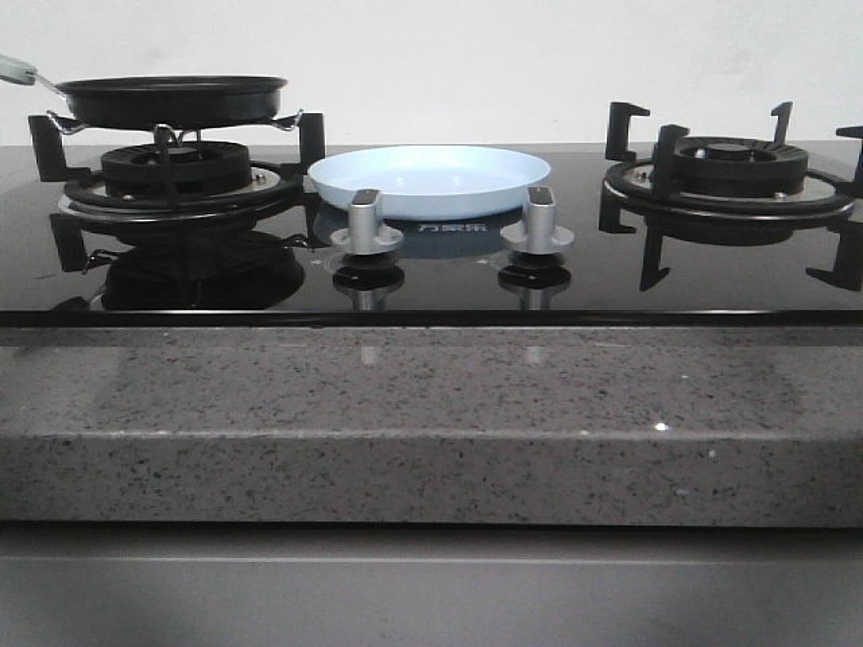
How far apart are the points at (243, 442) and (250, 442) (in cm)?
0.2
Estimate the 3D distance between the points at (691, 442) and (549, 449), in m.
0.050
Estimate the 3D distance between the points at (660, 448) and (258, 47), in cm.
69.0
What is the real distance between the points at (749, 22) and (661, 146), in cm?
40.9
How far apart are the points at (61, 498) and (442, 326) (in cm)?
17.0
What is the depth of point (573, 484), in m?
0.241
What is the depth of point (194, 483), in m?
0.244
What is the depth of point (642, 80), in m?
0.759
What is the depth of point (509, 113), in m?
0.770
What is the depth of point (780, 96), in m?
0.761
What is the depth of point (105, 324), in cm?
31.7
